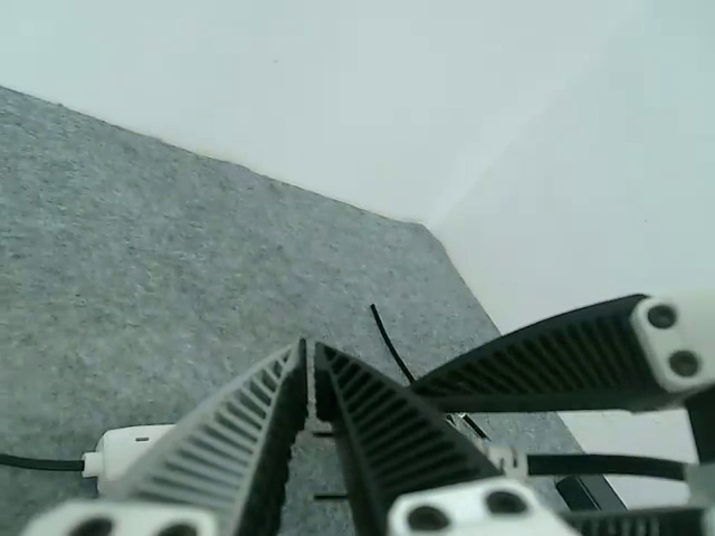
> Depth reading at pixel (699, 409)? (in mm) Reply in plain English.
The camera sees pixel (699, 409) at a depth of 105 mm.
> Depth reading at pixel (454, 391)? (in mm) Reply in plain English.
The camera sees pixel (454, 391) at a depth of 114 mm.
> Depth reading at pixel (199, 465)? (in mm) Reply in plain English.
The camera sees pixel (199, 465) at a depth of 82 mm.
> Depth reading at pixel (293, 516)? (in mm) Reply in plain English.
The camera sees pixel (293, 516) at a depth of 286 mm.
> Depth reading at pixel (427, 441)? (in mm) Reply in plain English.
The camera sees pixel (427, 441) at a depth of 87 mm.
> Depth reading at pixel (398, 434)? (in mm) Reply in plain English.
The camera sees pixel (398, 434) at a depth of 89 mm.
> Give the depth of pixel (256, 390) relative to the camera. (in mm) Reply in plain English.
The range from the camera to pixel (256, 390) is 105 mm.
